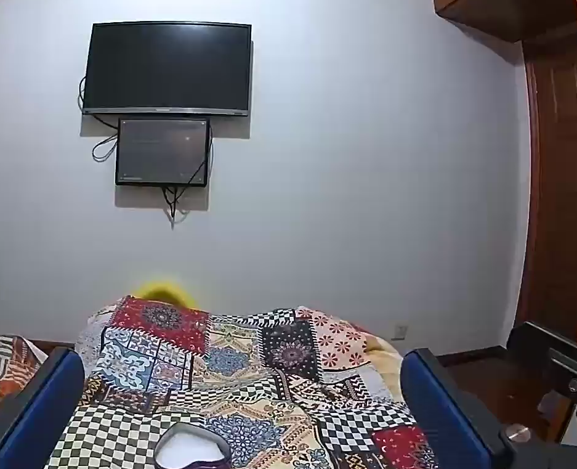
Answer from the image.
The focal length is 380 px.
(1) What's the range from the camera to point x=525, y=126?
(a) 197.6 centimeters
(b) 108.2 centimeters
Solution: a
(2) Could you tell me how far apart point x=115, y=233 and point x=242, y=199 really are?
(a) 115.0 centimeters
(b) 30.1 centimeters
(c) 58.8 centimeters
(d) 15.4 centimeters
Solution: c
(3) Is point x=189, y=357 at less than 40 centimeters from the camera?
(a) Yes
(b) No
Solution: b
